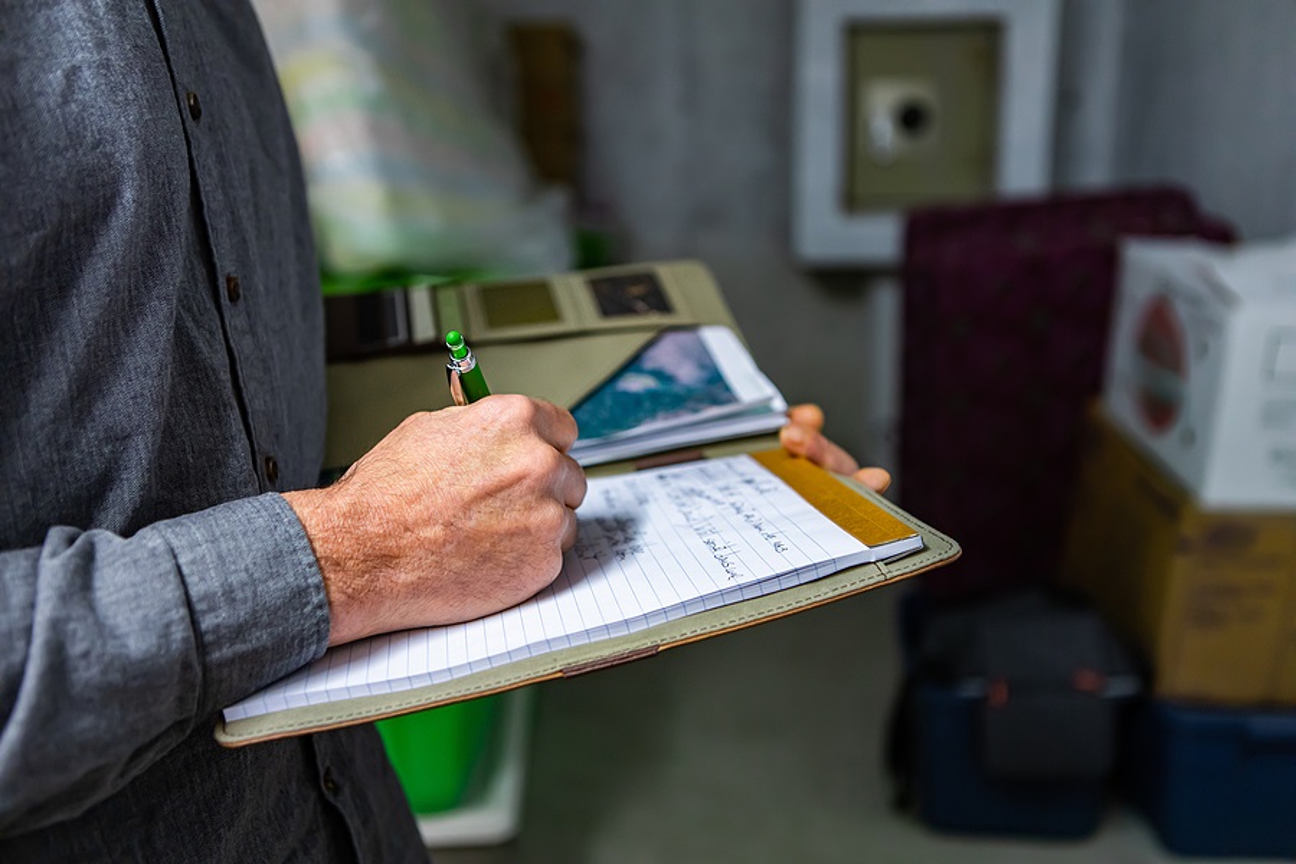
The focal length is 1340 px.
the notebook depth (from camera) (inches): 23
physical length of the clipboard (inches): 13
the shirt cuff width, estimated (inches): 2
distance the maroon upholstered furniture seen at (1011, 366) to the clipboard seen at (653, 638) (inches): 45
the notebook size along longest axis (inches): 12
